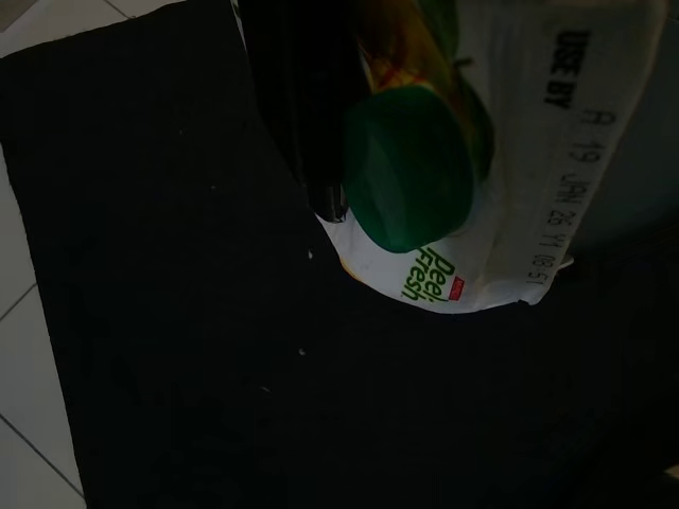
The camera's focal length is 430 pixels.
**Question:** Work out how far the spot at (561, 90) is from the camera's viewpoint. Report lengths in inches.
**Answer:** 3.2 in, roughly.

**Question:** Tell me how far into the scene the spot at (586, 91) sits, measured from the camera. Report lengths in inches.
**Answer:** I'd estimate 3.2 in.

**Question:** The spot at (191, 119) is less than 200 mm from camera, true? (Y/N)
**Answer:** N

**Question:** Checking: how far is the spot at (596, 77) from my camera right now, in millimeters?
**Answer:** Roughly 79 mm from the viewpoint.

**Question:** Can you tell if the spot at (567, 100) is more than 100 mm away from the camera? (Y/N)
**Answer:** N

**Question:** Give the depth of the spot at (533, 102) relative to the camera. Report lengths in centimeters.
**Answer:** It's 8.3 cm away.

